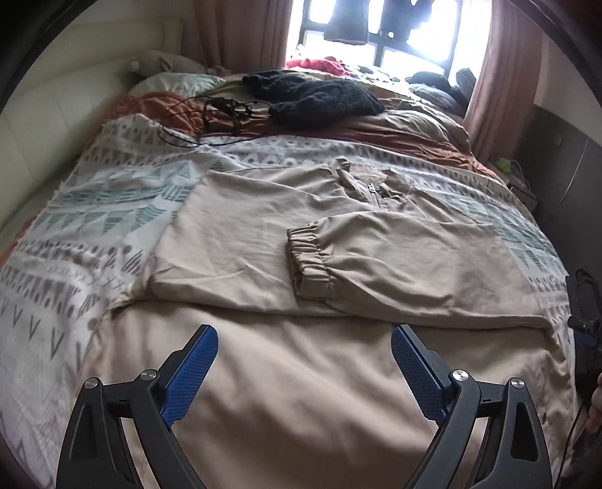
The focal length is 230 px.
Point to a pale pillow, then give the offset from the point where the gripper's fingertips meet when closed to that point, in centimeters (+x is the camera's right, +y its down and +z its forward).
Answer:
[176, 81], offset (-46.7, -70.9, 43.6)

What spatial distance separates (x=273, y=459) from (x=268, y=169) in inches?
17.92

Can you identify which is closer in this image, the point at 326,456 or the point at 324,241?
the point at 326,456

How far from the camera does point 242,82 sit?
770 mm

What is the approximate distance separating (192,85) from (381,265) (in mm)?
880

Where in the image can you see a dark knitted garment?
(316, 94)

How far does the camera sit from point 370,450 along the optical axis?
11.8cm

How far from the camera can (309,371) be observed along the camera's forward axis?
7.18 inches

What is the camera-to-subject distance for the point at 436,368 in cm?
7.1

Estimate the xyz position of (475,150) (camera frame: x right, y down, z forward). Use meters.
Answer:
(1.183, -0.757, 1.104)

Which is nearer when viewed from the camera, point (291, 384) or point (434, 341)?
point (291, 384)

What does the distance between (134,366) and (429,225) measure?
18.74 inches

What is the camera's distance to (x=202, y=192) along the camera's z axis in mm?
354

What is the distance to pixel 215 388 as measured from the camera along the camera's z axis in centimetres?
14.8

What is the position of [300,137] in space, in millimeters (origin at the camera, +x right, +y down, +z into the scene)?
(-5, -345, 578)

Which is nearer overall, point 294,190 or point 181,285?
point 181,285

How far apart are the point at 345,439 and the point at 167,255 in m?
0.260

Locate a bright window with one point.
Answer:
(376, 26)

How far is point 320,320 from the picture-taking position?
230mm

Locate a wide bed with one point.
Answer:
(94, 233)

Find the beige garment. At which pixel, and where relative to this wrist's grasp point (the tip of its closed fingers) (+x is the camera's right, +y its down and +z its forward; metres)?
(263,225), offset (-0.055, -0.087, 0.195)

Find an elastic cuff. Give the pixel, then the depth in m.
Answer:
[309,259], 0.260 m

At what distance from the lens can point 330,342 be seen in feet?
0.696
